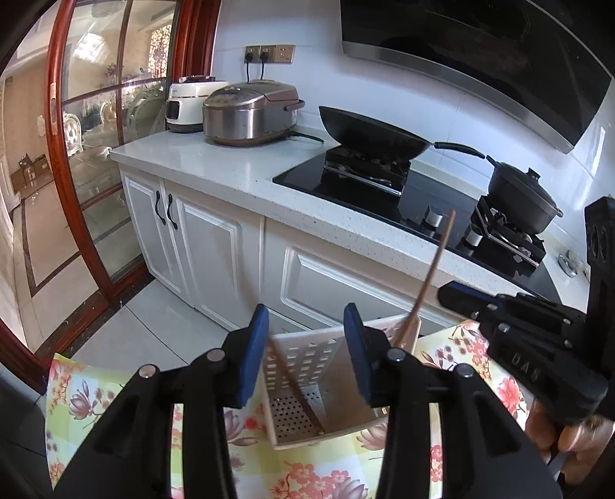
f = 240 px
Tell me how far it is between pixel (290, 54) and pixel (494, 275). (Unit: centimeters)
104.0 centimeters
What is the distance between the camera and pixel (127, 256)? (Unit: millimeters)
1100 millimeters
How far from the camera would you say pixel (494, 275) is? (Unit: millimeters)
354 millimeters
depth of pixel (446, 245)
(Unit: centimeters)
39.4 centimeters
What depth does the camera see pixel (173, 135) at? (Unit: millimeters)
775 millimeters
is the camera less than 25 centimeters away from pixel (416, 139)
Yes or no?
No
